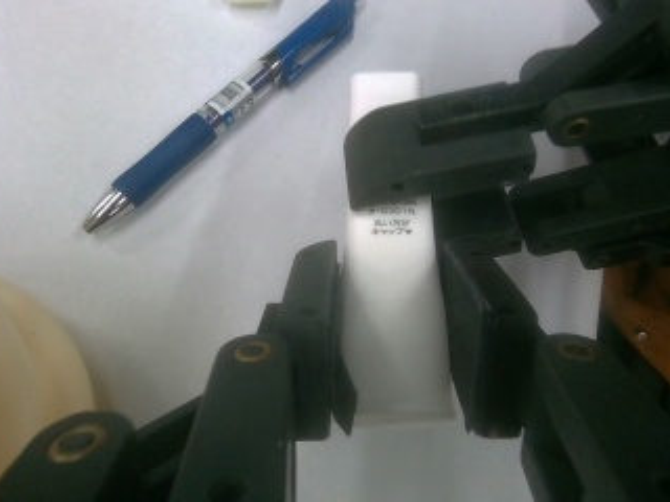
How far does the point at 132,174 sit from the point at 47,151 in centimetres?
3.5

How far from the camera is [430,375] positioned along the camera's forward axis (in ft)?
0.281

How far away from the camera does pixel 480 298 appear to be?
0.075 m

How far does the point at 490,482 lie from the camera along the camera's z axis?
150 mm

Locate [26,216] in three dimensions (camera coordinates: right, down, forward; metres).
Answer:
(-0.103, -0.011, 0.153)

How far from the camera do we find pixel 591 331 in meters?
0.173

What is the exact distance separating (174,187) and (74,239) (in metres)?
0.037

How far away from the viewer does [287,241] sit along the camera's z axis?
0.165 metres

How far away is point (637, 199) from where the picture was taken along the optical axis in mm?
117

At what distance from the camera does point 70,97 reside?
0.168m

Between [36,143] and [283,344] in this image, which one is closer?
[283,344]

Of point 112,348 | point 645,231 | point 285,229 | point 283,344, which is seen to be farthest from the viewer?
point 285,229

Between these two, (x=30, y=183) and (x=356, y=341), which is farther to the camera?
(x=30, y=183)

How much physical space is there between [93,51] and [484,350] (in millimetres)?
181

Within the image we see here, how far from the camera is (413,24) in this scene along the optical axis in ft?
0.679

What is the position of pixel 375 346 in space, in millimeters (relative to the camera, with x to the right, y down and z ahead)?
(8, 19, 88)

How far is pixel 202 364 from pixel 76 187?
76 mm

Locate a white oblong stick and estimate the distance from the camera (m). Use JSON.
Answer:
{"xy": [394, 346], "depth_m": 0.088}
